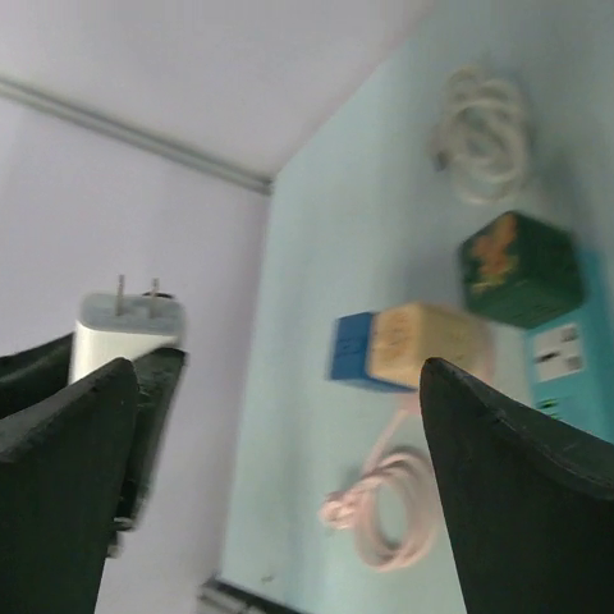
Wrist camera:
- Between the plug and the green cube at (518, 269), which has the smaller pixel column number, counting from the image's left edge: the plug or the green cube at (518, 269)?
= the plug
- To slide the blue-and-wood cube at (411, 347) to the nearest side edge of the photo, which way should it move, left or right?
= right
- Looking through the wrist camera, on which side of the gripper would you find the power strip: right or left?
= right
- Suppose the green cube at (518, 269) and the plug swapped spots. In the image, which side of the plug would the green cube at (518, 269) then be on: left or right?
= left
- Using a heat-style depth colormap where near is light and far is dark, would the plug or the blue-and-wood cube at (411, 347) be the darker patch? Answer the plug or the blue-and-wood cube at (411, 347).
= the blue-and-wood cube
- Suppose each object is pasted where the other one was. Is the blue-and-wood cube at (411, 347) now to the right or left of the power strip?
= right
